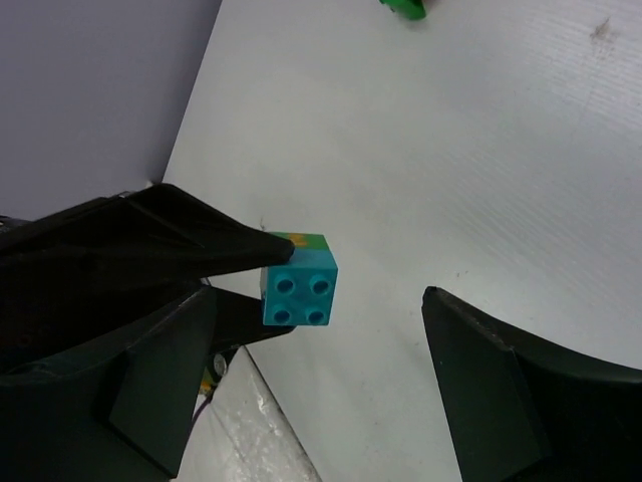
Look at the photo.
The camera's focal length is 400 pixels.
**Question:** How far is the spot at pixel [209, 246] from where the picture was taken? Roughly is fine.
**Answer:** Around 17 cm.

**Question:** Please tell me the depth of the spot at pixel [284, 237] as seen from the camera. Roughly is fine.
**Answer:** 20 cm, roughly.

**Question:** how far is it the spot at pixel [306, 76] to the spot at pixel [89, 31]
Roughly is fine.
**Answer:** About 33 cm, straight-line.

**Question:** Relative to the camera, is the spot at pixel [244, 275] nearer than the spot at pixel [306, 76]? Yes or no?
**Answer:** No

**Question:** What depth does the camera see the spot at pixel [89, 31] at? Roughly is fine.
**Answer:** 53 cm, roughly.

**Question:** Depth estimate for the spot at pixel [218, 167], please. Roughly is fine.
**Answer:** 56 cm or so.

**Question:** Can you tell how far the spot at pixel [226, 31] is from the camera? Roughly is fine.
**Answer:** Roughly 55 cm.

